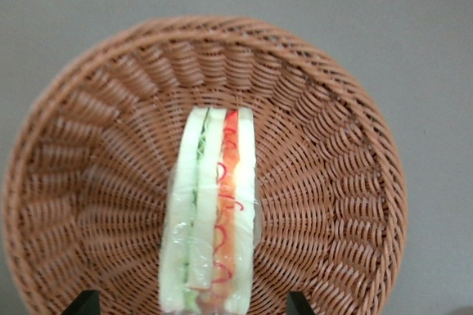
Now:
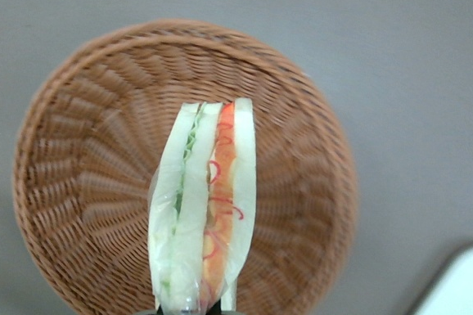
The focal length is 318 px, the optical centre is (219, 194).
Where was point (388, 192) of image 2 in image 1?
[412, 249]
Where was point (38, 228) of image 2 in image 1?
[26, 224]
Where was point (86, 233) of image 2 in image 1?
[77, 239]
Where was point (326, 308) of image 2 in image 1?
out of view
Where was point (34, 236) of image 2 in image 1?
[19, 233]
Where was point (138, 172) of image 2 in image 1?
[159, 179]
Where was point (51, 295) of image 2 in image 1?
[7, 308]
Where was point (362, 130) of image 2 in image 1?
hidden
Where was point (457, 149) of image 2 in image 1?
out of view
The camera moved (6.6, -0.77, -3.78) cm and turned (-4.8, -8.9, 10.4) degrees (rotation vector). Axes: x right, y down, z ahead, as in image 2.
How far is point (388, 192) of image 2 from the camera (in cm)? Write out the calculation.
In image 1: (412, 249)
Lens distortion: small
Corrected for the turn = (412, 249) rotated by (4.8, 8.9, -10.4) degrees = (491, 183)
Disparity in x = 491 − 388 = 103 px
Pixels from centre = 491 − 219 = 272 px
Depth = (focal length × move right − pixels from centre × move ahead) / disparity = (318 × 6.6 − 272 × (-3.78)) / 103 = (2098.8 − (-1028.16)) / 103 = 3126.96 / 103 = 30.4 cm
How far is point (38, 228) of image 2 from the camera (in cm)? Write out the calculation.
In image 1: (26, 224)
Lens distortion: small
Corrected for the turn = (26, 224) rotated by (4.8, 8.9, -10.4) degrees = (95, 223)
Disparity in x = 95 − 38 = 57 px
Pixels from centre = 95 − 219 = -124 px
Depth = (focal length × move right − pixels from centre × move ahead) / disparity = (318 × 6.6 − (-124) × (-3.78)) / 57 = (2098.8 − 468.72) / 57 = 1630.08 / 57 = 28.6 cm
